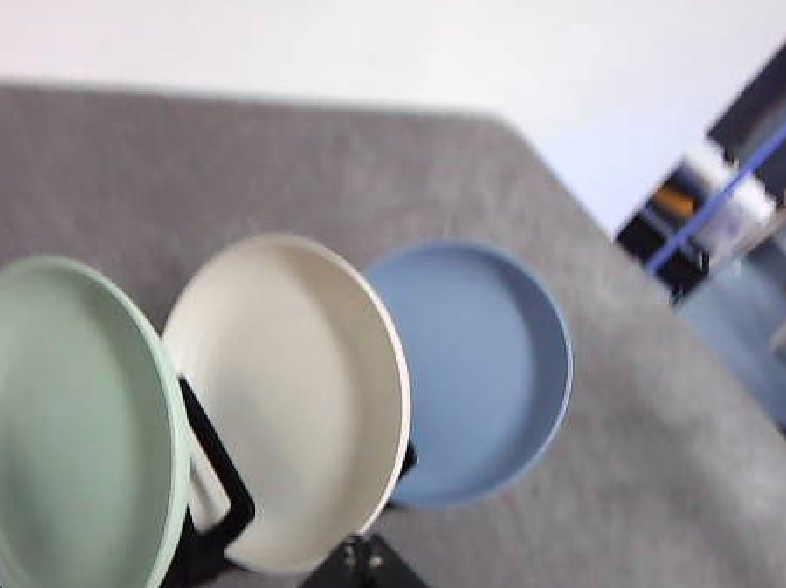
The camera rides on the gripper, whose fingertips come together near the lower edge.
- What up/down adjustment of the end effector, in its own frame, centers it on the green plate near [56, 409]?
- The gripper should go 74 mm down.
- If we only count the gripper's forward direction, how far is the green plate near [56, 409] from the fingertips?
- I'd say 266 mm.
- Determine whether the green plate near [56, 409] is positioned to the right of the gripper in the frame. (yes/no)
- No
